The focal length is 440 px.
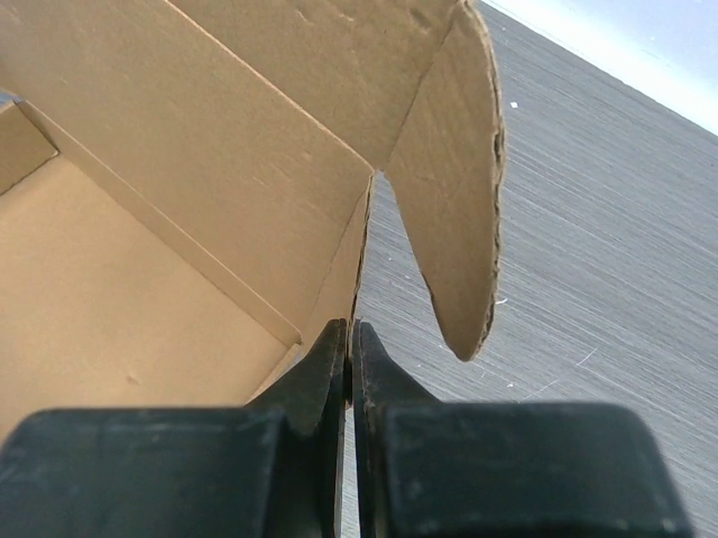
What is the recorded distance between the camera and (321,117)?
0.136m

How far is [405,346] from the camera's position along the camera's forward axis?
0.363 meters

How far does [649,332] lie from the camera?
411 millimetres

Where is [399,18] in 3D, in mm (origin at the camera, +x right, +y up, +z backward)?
(10, 56, -96)

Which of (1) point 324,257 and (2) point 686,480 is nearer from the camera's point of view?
(1) point 324,257

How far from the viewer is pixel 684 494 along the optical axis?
375 mm

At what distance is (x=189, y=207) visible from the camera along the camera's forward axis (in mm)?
256

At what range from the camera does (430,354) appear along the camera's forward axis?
366 mm

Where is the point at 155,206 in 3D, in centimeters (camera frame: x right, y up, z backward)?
(-13.1, 4.5, -29.0)

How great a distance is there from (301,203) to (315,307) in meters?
0.087

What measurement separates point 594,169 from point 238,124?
408 millimetres

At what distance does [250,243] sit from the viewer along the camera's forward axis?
0.241m

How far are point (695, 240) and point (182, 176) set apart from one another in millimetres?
493

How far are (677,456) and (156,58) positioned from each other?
485mm

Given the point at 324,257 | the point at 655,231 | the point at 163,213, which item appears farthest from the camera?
the point at 655,231

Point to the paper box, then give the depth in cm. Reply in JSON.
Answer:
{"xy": [169, 168], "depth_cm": 23.1}

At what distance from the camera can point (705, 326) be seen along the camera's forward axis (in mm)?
424

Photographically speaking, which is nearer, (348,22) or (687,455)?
(348,22)
